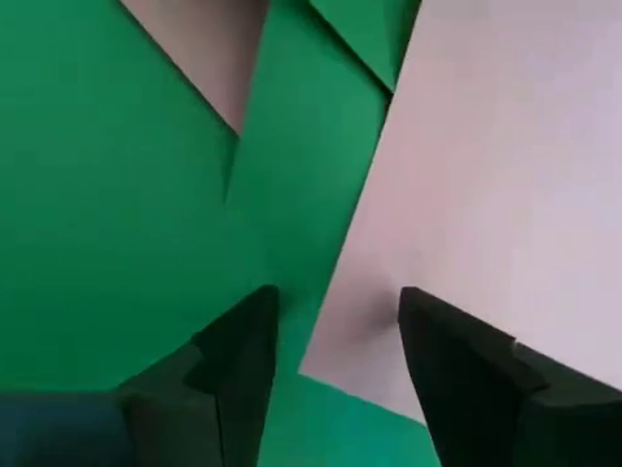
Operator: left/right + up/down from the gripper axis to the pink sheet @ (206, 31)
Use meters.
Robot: 0.035 m to the left and 0.066 m up
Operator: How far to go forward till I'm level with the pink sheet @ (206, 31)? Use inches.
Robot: 0.8 in
